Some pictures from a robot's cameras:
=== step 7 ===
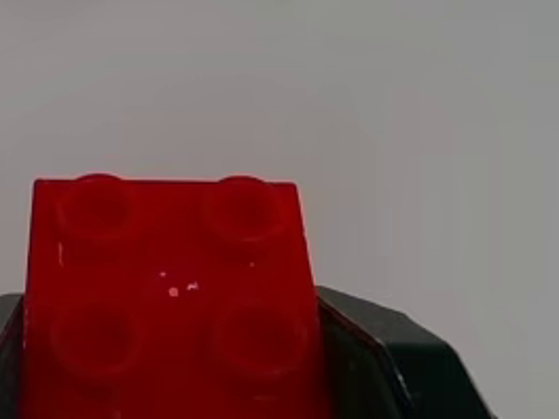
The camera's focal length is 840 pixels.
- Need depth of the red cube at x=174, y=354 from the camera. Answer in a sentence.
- The red cube at x=174, y=354 sits about 8.4 centimeters away.
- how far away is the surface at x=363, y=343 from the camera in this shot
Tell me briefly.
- Looks like 7.8 centimeters.
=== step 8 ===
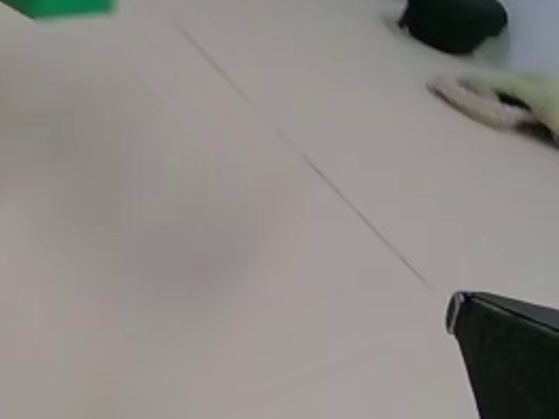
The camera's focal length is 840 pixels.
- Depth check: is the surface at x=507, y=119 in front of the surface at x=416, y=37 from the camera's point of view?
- yep
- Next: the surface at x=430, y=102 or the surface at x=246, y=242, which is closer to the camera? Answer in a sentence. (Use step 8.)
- The surface at x=246, y=242 is closest.
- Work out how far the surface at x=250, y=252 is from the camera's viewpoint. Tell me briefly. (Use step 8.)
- Around 37.8 centimeters.
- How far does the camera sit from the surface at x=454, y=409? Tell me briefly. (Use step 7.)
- About 7.0 centimeters.
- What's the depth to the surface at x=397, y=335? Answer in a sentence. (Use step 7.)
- It's about 8.0 centimeters away.
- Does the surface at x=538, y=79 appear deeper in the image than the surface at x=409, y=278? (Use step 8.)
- yep
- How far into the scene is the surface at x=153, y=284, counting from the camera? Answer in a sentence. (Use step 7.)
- The camera is 8.8 centimeters from the surface at x=153, y=284.
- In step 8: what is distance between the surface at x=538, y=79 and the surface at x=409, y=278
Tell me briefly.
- approx 38.8 centimeters
